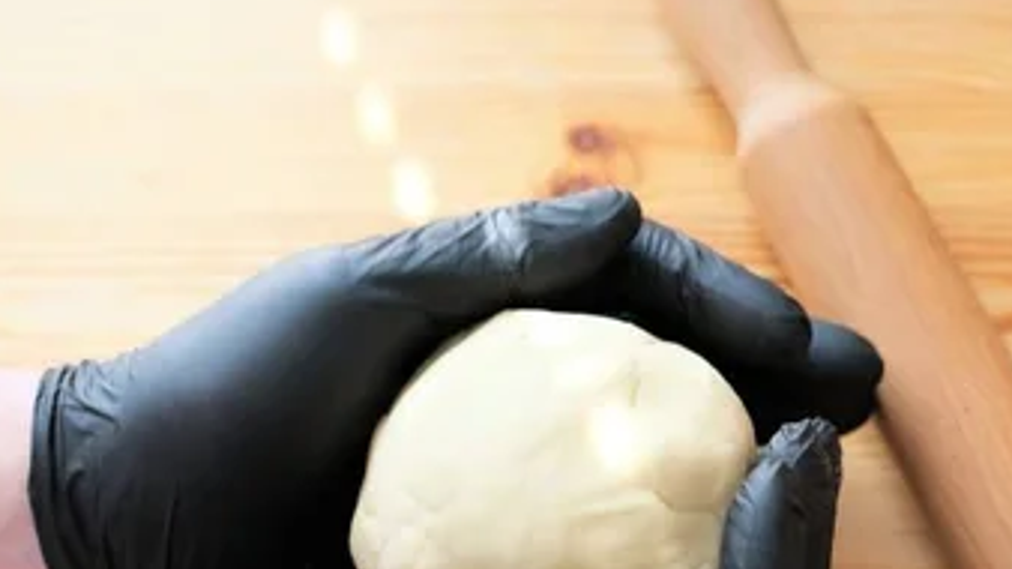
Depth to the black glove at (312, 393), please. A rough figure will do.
634 millimeters.
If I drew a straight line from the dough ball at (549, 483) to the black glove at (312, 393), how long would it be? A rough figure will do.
73 millimeters.
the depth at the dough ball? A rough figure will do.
600 millimeters.
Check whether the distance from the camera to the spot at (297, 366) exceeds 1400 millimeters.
No.
